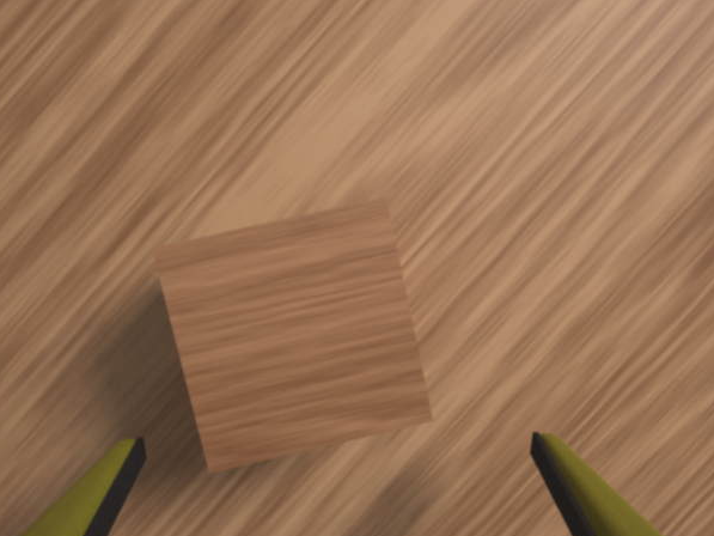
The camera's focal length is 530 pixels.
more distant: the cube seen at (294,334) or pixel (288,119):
pixel (288,119)
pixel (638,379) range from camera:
13 centimetres
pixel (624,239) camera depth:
13 centimetres
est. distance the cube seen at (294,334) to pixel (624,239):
9 centimetres
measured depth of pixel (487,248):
13 centimetres
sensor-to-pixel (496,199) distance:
13 centimetres
